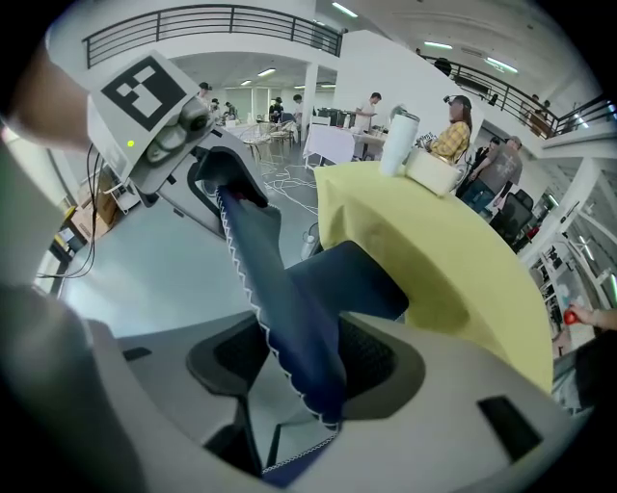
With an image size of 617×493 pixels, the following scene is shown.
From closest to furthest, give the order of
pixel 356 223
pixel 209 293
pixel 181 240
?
pixel 356 223
pixel 209 293
pixel 181 240

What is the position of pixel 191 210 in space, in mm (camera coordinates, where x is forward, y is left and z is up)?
(112, 106, 27)

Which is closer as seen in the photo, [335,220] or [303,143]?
[335,220]

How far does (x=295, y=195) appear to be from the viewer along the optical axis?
172.0cm

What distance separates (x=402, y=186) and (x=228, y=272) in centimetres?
115.1

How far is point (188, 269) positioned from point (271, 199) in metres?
1.10

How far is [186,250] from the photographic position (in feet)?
3.50

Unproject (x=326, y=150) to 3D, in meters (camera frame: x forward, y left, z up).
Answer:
(1.527, -0.237, 1.041)

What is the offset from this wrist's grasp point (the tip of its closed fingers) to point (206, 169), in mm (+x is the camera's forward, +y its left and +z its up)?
(61, 130, 150)

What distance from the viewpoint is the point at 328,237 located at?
530mm

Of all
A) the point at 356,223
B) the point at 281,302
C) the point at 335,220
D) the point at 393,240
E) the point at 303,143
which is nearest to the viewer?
the point at 281,302

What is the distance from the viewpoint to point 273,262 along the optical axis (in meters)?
0.11

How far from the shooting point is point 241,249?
10.4cm

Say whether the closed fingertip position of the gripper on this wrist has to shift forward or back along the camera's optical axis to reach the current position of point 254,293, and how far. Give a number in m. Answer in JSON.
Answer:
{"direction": "back", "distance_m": 0.019}

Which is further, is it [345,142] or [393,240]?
[345,142]

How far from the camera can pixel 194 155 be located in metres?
0.12

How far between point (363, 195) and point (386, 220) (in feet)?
0.33

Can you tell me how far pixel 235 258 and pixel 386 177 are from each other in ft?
1.87

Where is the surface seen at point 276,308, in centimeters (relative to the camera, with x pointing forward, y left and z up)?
(8.3, 1.8, -4.2)

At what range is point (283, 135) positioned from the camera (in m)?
2.16

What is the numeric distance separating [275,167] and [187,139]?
99.06 inches

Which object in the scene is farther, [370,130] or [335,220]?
[370,130]

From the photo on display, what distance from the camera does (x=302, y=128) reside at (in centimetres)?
371.3

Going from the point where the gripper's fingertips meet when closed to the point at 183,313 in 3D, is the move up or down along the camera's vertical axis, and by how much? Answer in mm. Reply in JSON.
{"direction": "down", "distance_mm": 436}

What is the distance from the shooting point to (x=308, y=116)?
357.0 centimetres

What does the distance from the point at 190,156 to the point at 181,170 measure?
0.02m

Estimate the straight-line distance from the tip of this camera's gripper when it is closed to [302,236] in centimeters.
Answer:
117.4
